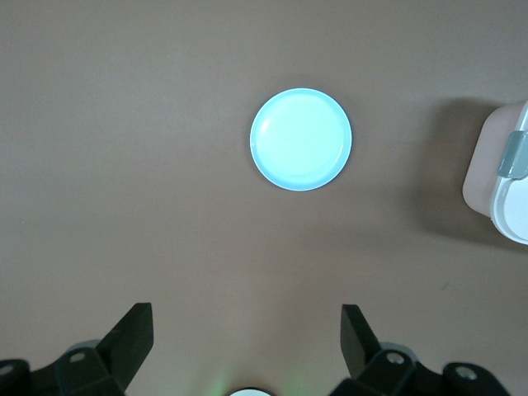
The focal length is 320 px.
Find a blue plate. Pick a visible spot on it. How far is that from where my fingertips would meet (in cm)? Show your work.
Where the fingertips would meet: pixel (246, 322), depth ≈ 16.4 cm
Blue plate: pixel (301, 131), depth ≈ 59.5 cm
Ahead = object depth − fingertip depth = 59.5 − 16.4 = 43.1 cm
Right of the fingertips ≈ 7.5 cm
Down from the fingertips ≈ -19.2 cm
Straight-line distance = √(ahead² + right² + down²) = √(43.1² + 7.5² + (-19.2)²) = 47.8 cm
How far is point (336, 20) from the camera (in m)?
0.564
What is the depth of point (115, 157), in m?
0.633
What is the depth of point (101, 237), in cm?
66.5
